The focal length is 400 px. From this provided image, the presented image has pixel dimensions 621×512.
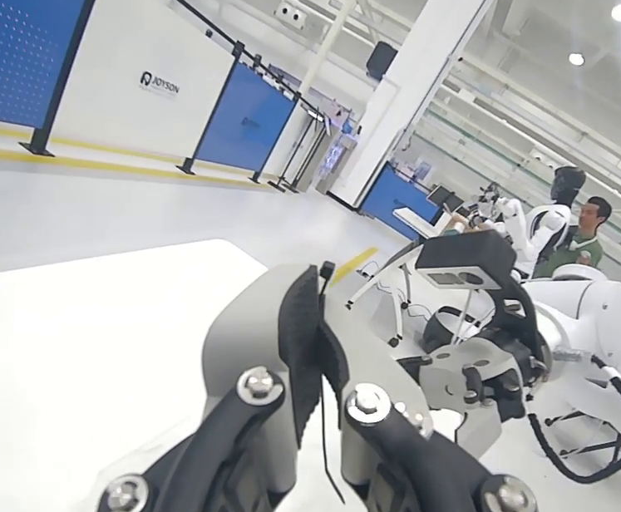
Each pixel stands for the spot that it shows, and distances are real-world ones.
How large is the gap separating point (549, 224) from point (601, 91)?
4017 mm

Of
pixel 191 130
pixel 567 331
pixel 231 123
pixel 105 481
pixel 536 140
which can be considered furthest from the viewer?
pixel 536 140

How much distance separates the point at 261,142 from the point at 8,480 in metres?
4.21

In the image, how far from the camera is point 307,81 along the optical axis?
549.3 centimetres

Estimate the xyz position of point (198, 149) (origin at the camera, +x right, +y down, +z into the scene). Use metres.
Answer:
(-0.958, -0.912, 3.488)

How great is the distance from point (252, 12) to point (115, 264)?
590.5 cm

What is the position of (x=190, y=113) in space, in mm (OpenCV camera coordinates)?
(-930, -1107, 3188)

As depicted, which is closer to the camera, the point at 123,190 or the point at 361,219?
the point at 123,190

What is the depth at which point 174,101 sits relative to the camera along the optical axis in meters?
3.00

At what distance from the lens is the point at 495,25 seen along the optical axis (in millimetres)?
5148

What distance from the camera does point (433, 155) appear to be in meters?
5.99

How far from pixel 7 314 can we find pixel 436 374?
404mm

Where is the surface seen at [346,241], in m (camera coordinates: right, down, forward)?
(0.376, -0.148, 4.178)

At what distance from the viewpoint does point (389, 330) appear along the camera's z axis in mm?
2619

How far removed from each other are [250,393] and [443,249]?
9.65 inches

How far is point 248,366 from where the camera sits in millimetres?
89

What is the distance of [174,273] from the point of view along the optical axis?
0.63 metres

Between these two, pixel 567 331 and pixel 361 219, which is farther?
pixel 361 219

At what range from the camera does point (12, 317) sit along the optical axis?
37.6 centimetres

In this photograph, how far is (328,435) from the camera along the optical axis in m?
0.46

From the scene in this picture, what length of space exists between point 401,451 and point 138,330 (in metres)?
0.45

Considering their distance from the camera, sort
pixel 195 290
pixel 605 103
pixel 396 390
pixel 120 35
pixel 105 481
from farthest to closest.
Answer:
pixel 605 103, pixel 120 35, pixel 195 290, pixel 105 481, pixel 396 390

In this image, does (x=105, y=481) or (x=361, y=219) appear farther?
(x=361, y=219)
